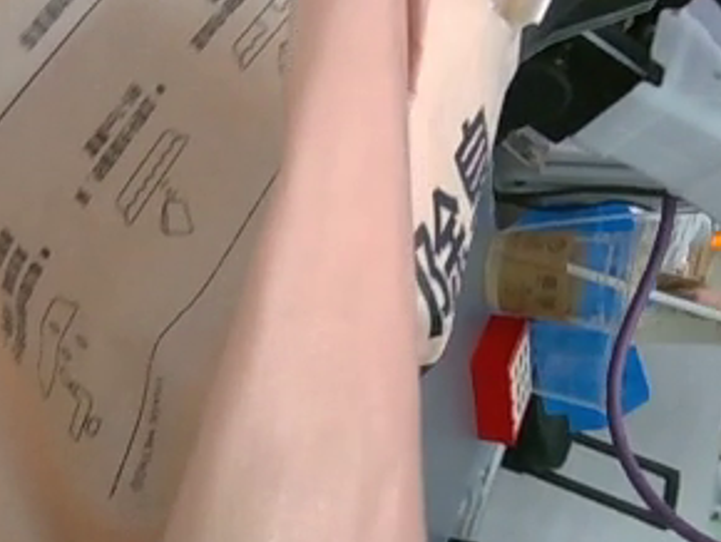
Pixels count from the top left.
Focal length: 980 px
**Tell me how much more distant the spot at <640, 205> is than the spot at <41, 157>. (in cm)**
Looks like 67.8 centimeters.

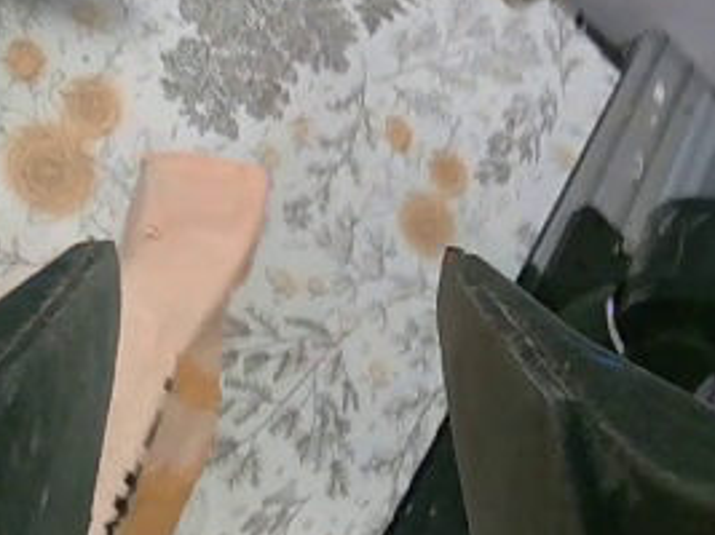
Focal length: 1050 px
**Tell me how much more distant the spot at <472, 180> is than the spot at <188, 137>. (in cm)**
Looks like 10.8 centimeters.

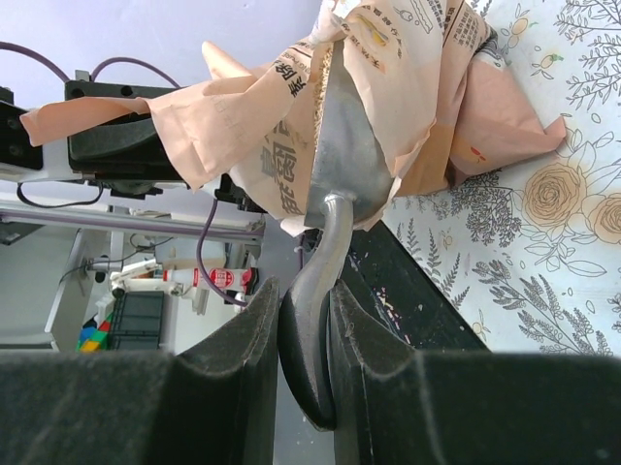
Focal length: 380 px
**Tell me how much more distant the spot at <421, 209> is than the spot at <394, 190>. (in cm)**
Looks like 17.0 centimeters.

